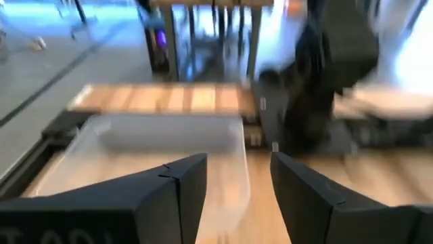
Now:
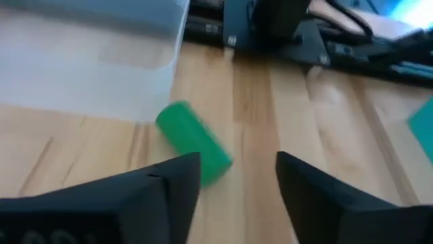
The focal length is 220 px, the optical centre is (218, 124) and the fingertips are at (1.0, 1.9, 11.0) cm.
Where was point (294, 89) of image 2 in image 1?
[337, 178]
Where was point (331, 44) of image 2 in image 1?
[358, 130]
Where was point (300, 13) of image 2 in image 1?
[326, 117]
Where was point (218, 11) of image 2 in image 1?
[256, 123]
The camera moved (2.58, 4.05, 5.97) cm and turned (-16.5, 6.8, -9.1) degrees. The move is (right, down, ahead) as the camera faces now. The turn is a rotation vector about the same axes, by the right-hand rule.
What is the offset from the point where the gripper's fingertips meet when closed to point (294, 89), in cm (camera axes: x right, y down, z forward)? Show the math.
Match in image 1: (337, 178)
Lens distortion: small
Corrected for the turn = (337, 178) rotated by (16.5, -6.8, 9.1) degrees = (297, 127)
Parallax in y = 127 - 89 = 38 px
Pixels from centre = 127 - 124 = 3 px
Depth = (focal length * move down - pixels from centre * move ahead) / parallax = (220 * 4.05 - 3 * 5.97) / 38 = (891 - 17.91) / 38 = 873.09 / 38 = 23.0 cm
Right of the camera = (x - centre x) * depth / focal length = (294 - 218) * 23.0 / 220 = 7.9 cm
Down from the camera = (y - centre y) * depth / focal length = (89 - 124) * 23.0 / 220 = -3.7 cm
From the fingertips = (right, down, depth) - fingertips = (7.9, -3.7, 23.0) - (1.0, 1.9, 11.0) = (6.9, -5.6, 12.0) cm
Between the fingers? no
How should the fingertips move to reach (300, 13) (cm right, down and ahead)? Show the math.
Match in image 1: (326, 117)
Lens distortion: small
Corrected for the turn = (326, 117) rotated by (16.5, -6.8, 9.1) degrees = (304, 69)
Parallax in y = 69 - 13 = 56 px
Pixels from centre = 69 - 124 = -55 px
Depth = (focal length * move down - pixels from centre * move ahead) / parallax = (220 * 4.05 - (-55) * 5.97) / 56 = (891 - (-328.35)) / 56 = 1219.35 / 56 = 21.8 cm
Right of the camera = (x - centre x) * depth / focal length = (300 - 218) * 21.8 / 220 = 8.1 cm
Down from the camera = (y - centre y) * depth / focal length = (13 - 124) * 21.8 / 220 = -11.0 cm
From the fingertips = (right, down, depth) - fingertips = (8.1, -11.0, 21.8) - (1.0, 1.9, 11.0) = (7.1, -12.9, 10.8) cm
Between the fingers? no
